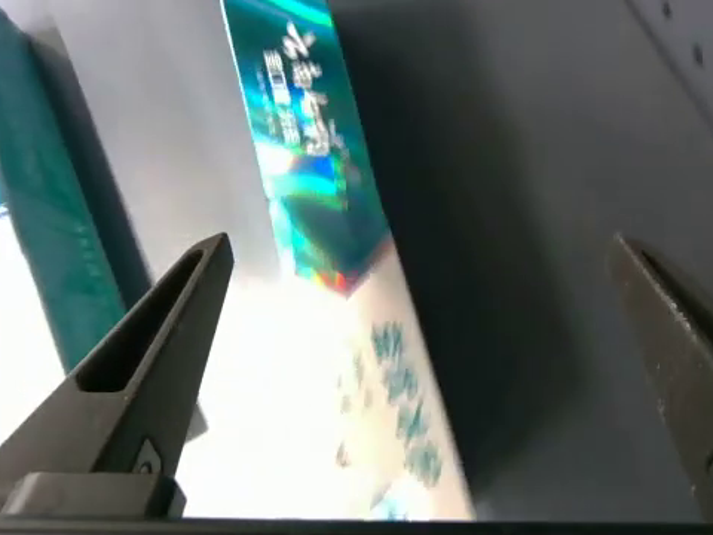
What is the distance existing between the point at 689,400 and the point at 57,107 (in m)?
0.274

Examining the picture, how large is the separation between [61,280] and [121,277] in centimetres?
3.5

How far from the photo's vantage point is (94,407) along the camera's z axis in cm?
7.5

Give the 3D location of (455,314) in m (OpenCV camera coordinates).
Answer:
(0.045, 0.021, 0.218)

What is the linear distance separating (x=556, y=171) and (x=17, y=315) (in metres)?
0.225

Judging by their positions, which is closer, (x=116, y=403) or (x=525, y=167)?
(x=116, y=403)

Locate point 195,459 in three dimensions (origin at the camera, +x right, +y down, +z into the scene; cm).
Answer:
(-6.7, 8.1, 20.7)

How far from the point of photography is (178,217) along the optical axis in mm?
225

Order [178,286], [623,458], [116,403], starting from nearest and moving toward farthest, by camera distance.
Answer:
[116,403] < [178,286] < [623,458]

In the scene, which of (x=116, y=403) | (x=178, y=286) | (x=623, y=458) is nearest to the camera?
(x=116, y=403)

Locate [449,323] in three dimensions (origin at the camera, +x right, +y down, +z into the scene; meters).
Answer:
(0.042, 0.025, 0.217)

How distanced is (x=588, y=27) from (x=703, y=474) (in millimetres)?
218

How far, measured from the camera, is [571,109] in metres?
0.225

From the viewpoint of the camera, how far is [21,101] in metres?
0.217

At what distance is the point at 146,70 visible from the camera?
0.245 m

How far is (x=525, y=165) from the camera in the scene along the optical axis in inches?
8.92

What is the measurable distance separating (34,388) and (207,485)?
0.078 metres

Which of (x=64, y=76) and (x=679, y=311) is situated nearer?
(x=679, y=311)

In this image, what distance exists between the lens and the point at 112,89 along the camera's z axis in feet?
0.790

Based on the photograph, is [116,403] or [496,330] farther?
[496,330]

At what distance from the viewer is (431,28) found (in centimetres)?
24.7

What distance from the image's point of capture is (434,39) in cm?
24.5

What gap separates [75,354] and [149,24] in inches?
6.84
